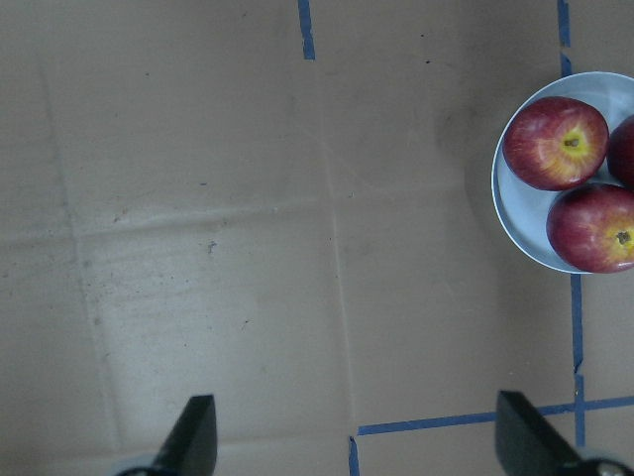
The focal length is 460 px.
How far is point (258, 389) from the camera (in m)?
0.466
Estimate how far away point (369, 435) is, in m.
0.473
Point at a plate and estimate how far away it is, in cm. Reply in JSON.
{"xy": [522, 205], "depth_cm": 43.7}
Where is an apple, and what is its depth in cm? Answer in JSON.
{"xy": [556, 139], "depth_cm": 36.5}
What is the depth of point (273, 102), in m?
0.430
